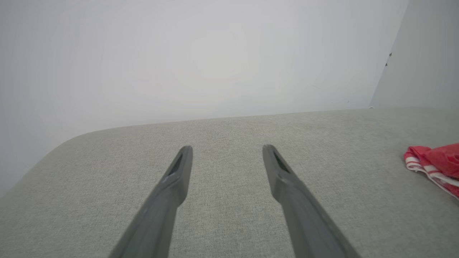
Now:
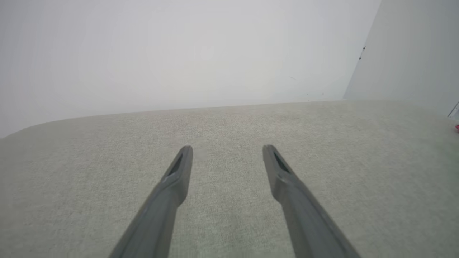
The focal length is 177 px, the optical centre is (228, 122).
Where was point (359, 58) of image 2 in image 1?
[385, 64]
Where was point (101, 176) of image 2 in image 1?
[151, 177]
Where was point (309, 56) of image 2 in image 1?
[333, 65]
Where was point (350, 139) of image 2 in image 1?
[376, 147]
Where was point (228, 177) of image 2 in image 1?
[259, 182]
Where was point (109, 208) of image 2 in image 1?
hidden
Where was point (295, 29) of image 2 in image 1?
[317, 40]
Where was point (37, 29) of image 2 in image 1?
[89, 51]
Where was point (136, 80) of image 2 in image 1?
[169, 93]
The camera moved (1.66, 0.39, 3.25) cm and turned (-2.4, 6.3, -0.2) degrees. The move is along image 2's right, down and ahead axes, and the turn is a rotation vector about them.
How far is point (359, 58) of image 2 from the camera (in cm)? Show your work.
In image 1: (385, 64)
Lens distortion: too large to triangulate
Depth ≈ 67.1 cm
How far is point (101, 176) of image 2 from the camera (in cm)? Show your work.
In image 1: (151, 177)
Lens distortion: small
Corrected for the turn = (151, 177) rotated by (2.4, -6.3, 0.2) degrees = (128, 171)
Parallax in x = 128 − 101 = 27 px
Pixels from centre = 128 − 228 = -100 px
Depth = (focal length × move right − pixels from centre × move ahead) ÷ parallax = (177 × 1.66 − (-100) × 3.25) ÷ 27 = (293.82 − (-325)) ÷ 27 = 618.82 ÷ 27 = 22.9 cm
